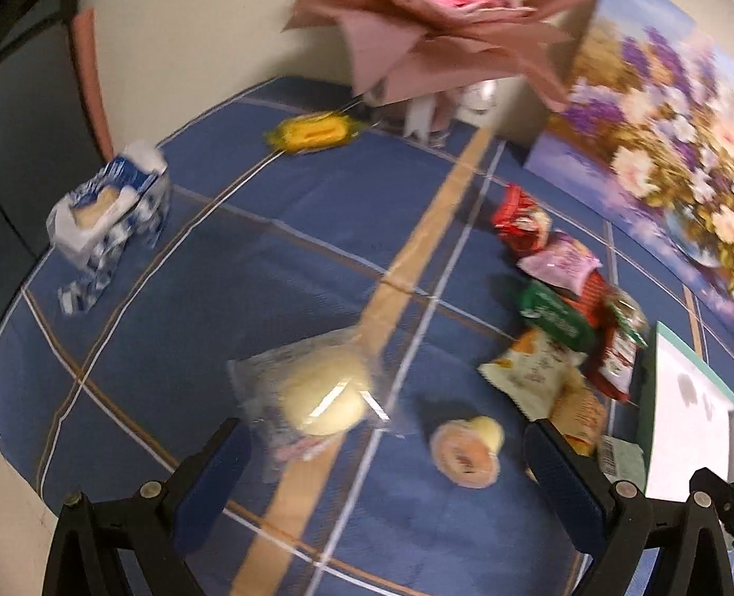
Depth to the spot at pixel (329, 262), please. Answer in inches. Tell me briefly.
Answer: From the lens, the spot at pixel (329, 262) is about 11.0 in away.
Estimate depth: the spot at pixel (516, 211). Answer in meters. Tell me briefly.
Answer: The spot at pixel (516, 211) is at a depth of 0.303 m.
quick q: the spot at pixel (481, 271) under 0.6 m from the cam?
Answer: Yes
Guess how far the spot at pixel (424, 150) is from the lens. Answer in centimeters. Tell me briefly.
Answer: The spot at pixel (424, 150) appears at a camera distance of 44.3 cm.
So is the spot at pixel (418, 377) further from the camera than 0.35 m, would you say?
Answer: No
